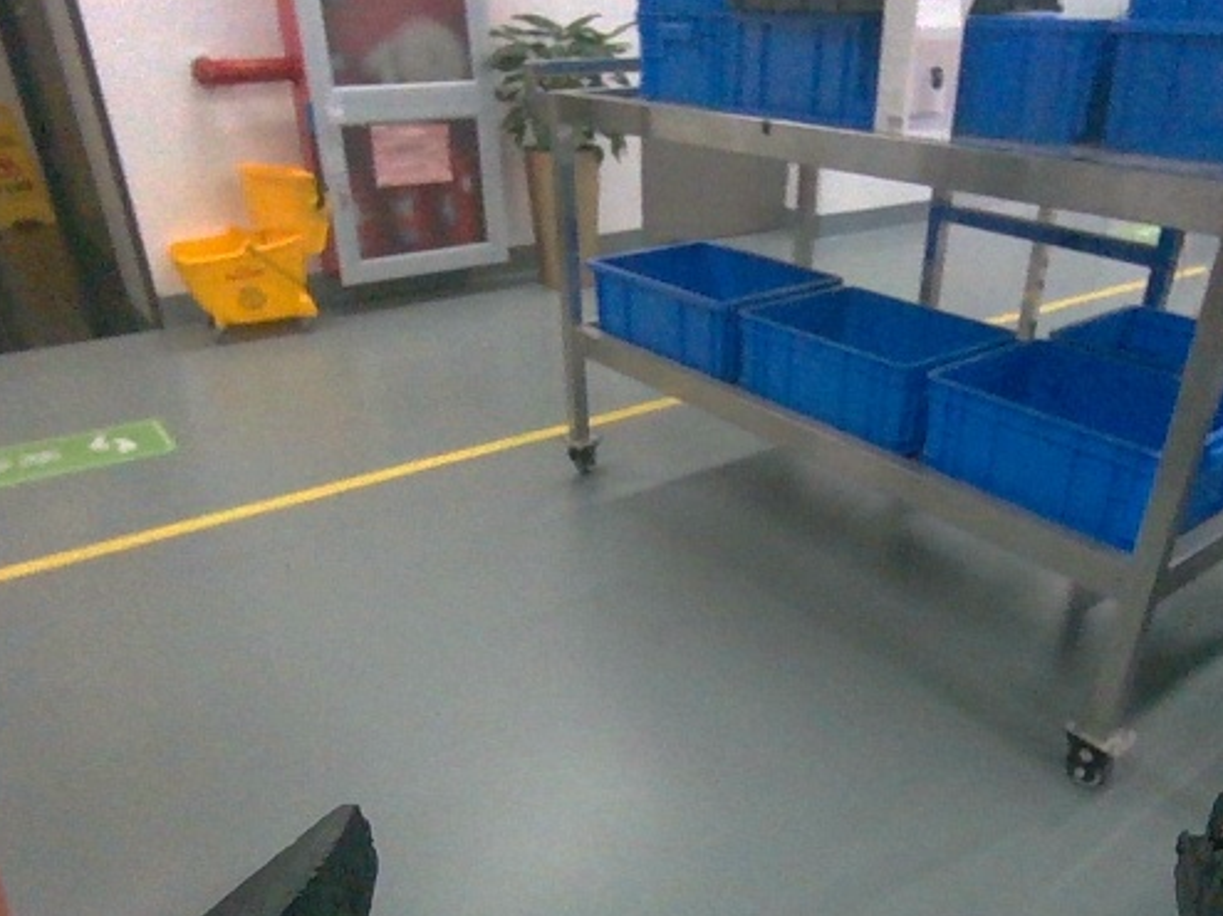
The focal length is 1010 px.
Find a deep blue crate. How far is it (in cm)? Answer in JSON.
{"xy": [672, 298], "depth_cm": 204.9}
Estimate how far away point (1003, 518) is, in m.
1.533
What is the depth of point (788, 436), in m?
1.849
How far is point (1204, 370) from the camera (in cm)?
120.9
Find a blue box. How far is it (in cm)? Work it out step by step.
Location: (1036, 73)
Endpoints: (961, 72), (1104, 84)
Span in the image = √((1104 − 961)² + (84 − 72)²) = 144 px
True span ≈ 22.0 cm
Depth = focal length × true span ÷ span in the image = 1010 × 22.0 ÷ 144 = 154.3 cm
